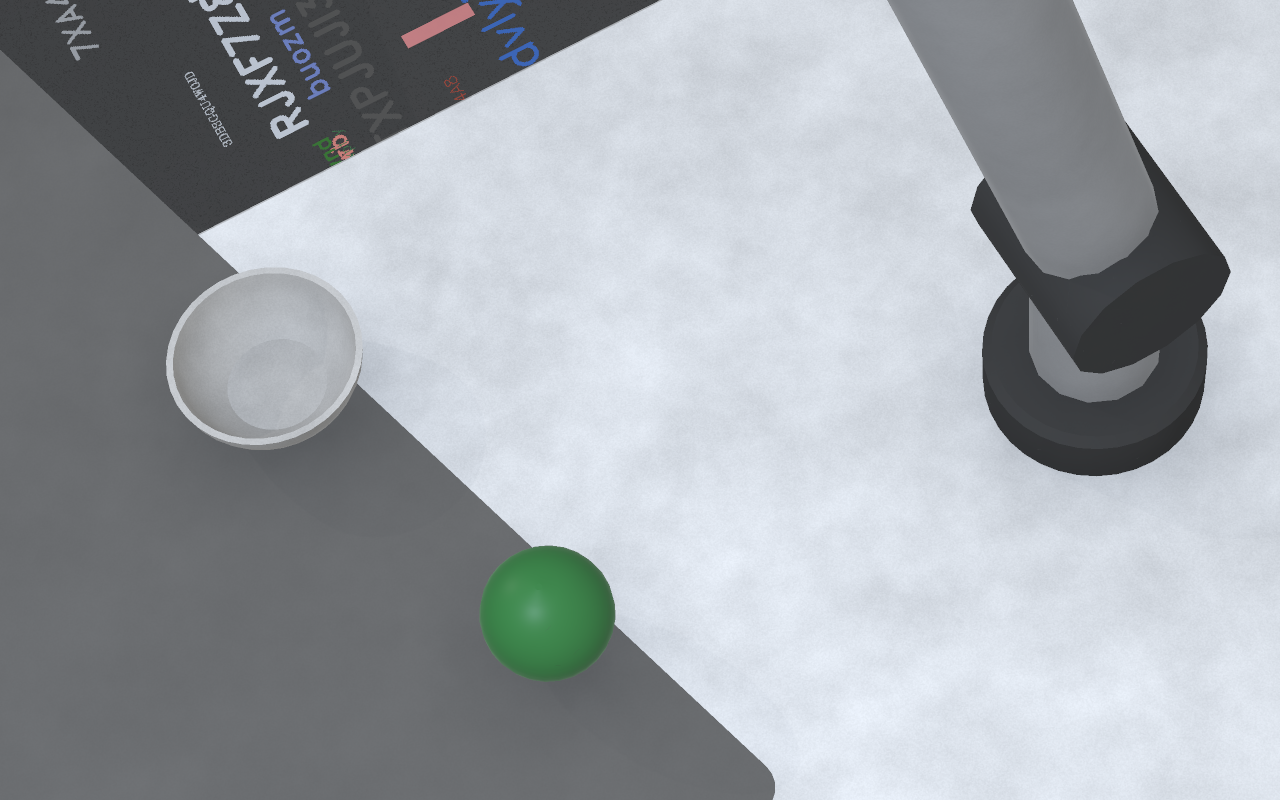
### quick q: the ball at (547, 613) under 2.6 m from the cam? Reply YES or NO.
YES

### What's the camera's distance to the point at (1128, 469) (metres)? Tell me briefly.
That's 1.41 m.

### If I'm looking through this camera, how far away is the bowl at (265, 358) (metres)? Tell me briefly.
1.48 m.

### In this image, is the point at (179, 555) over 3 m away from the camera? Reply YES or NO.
NO

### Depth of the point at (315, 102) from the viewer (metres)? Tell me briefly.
Somewhere near 2.65 m.

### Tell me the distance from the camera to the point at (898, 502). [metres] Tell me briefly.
The depth is 1.42 m.

